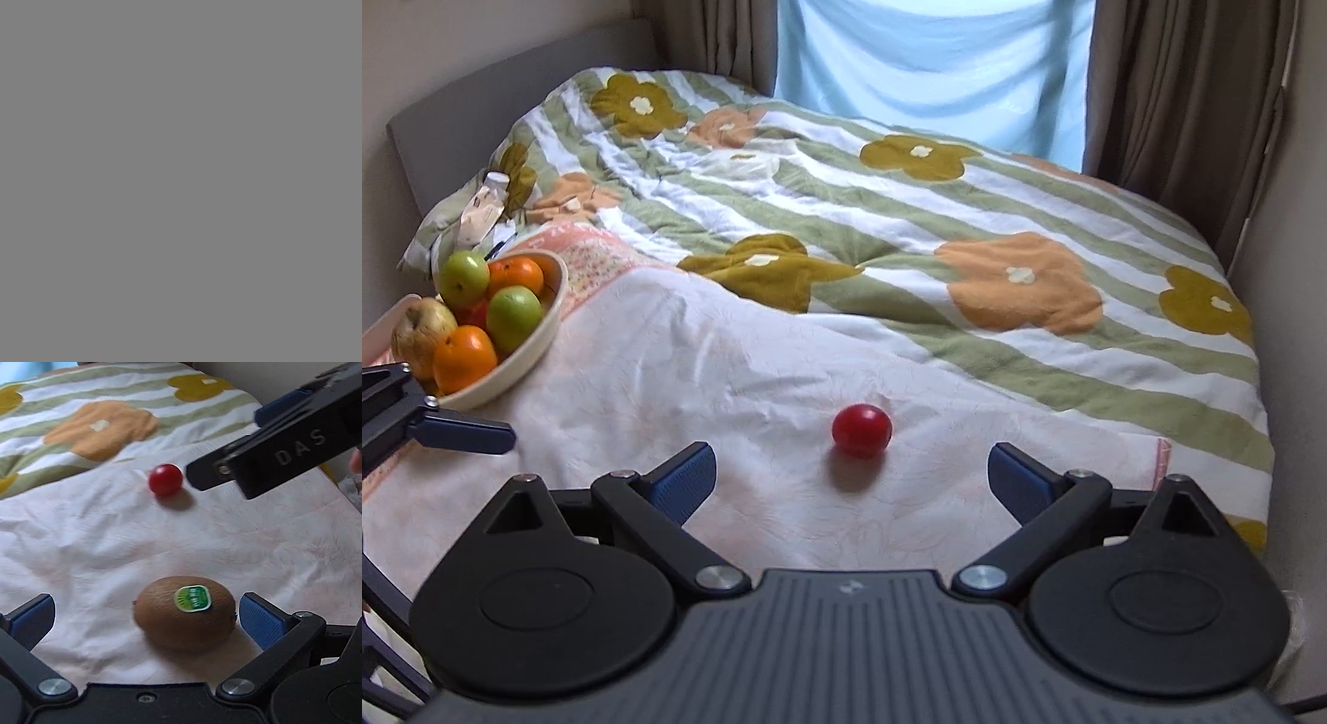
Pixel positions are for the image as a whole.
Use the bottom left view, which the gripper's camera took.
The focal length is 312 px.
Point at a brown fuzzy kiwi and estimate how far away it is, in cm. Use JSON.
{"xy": [184, 618], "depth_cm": 17.3}
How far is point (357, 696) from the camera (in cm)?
4.9
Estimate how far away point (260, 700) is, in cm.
6.0
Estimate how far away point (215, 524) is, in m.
0.266
